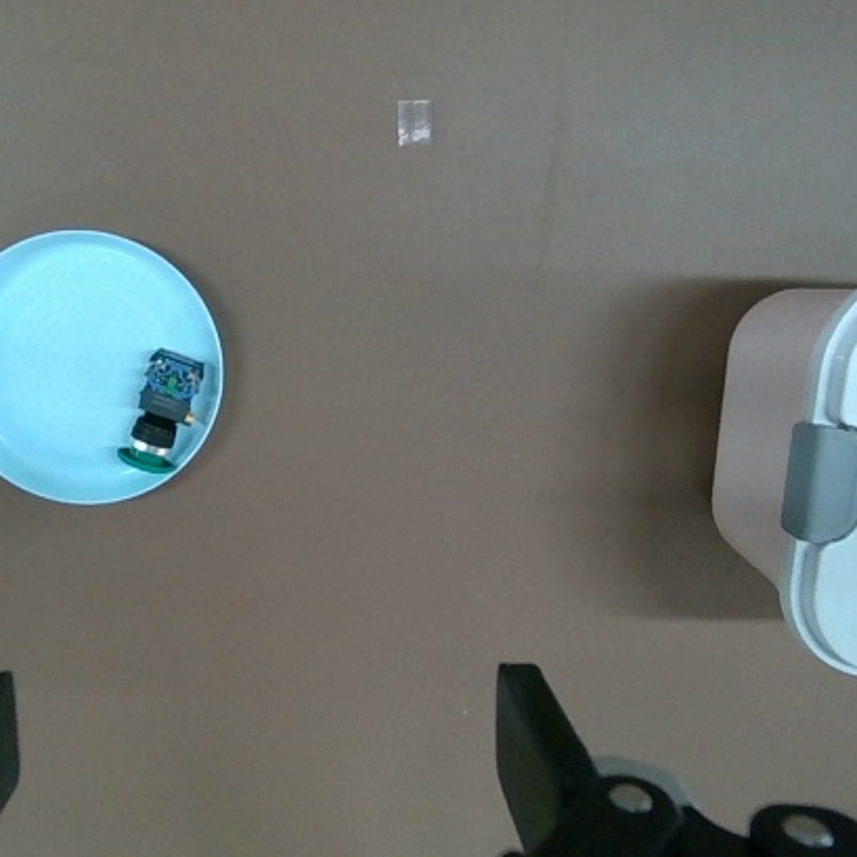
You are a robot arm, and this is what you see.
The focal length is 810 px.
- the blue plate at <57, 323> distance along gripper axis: 39.1 cm
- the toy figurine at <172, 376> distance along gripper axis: 37.1 cm
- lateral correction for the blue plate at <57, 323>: 16.3 cm to the left
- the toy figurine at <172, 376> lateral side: left
